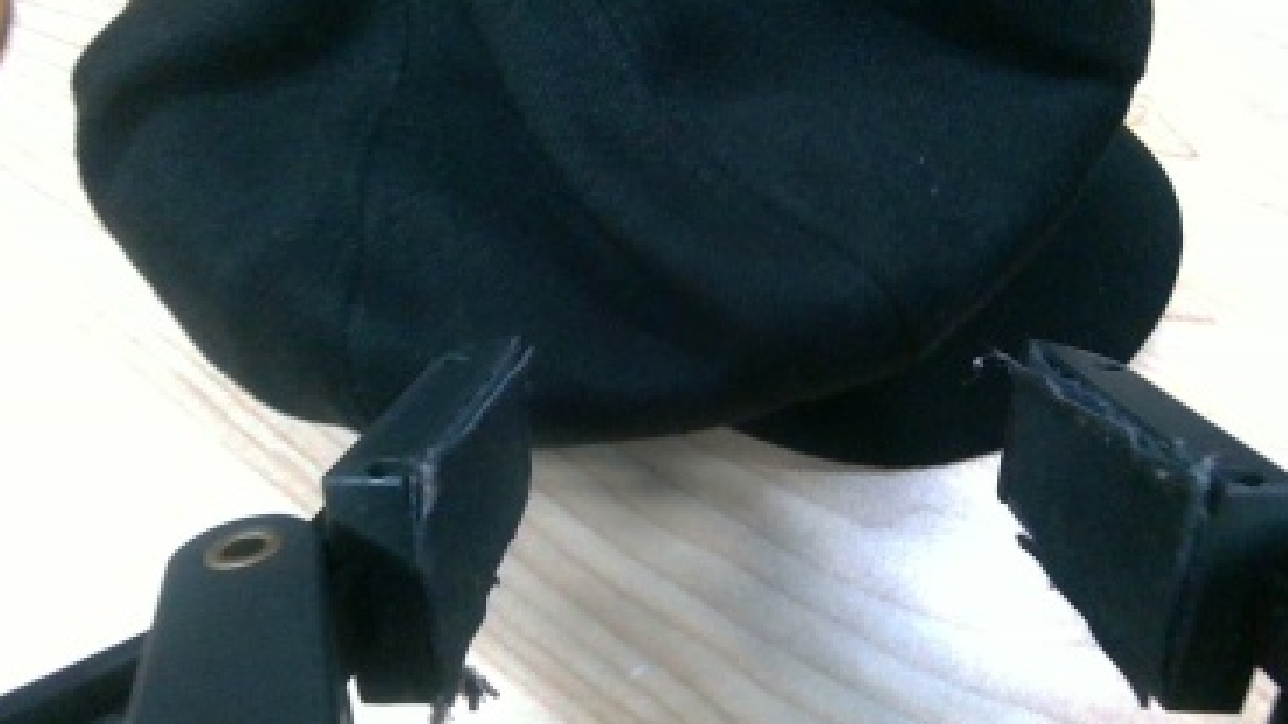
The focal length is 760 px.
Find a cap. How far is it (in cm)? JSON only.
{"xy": [652, 162], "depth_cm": 12.9}
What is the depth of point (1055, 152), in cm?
13.7
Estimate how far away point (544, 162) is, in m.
0.130
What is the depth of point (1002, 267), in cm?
13.4
